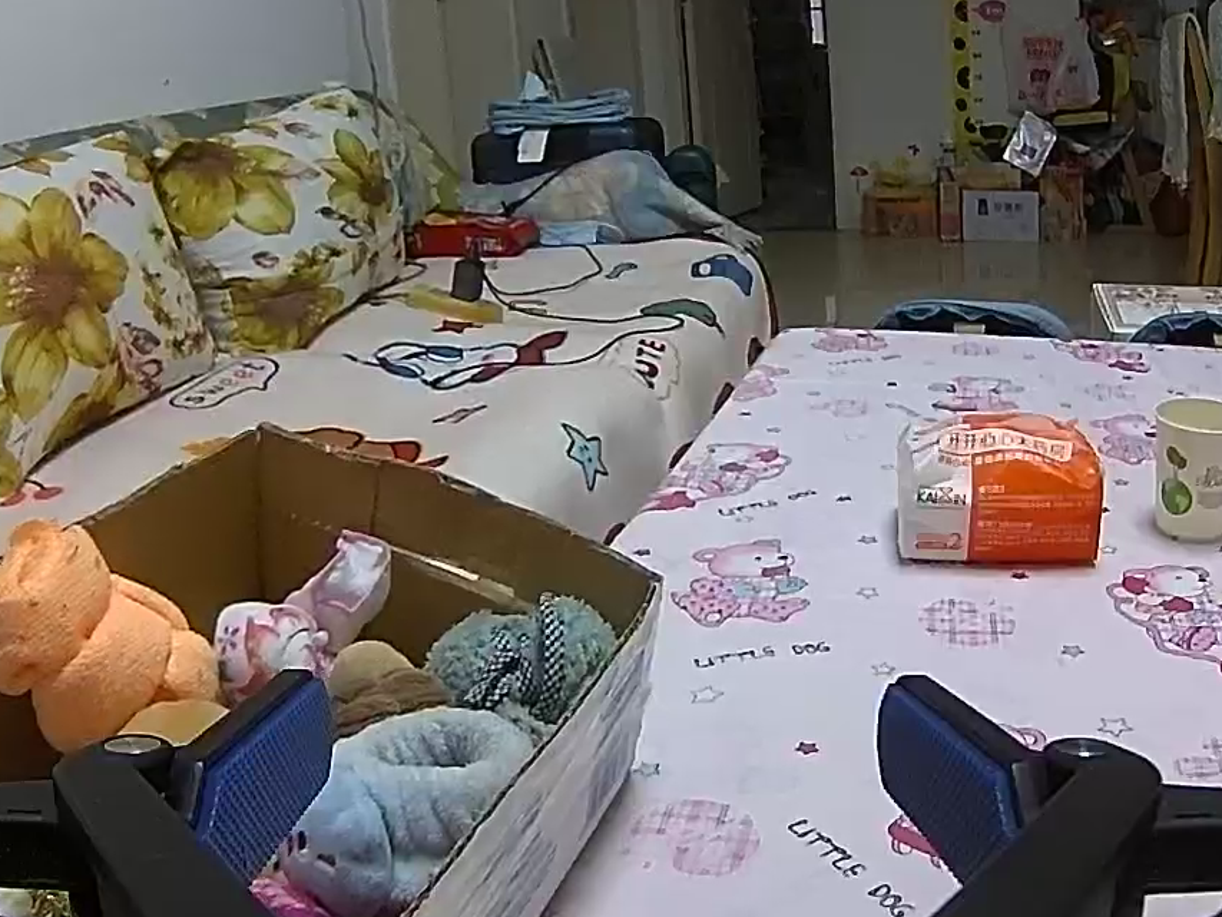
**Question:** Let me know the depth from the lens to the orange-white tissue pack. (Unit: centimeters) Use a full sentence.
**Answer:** The orange-white tissue pack is at a depth of 45.2 cm.

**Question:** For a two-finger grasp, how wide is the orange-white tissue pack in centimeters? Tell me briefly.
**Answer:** Width-wise, the orange-white tissue pack comes in at 7.0 cm.

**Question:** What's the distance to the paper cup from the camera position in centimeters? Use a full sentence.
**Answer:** The camera sees the paper cup at a depth of 44.8 cm.

